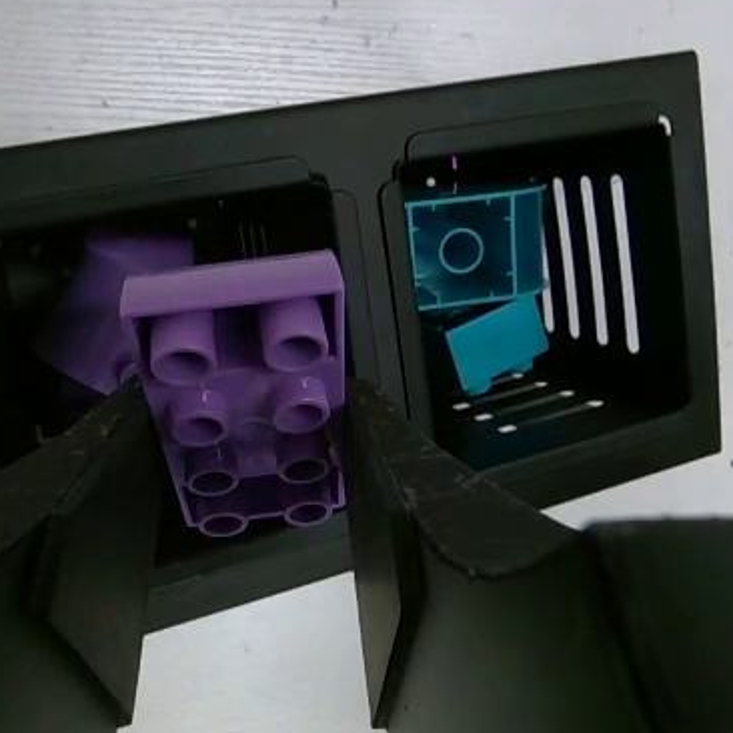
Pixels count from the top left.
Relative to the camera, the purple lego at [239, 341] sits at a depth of 13.2 cm.
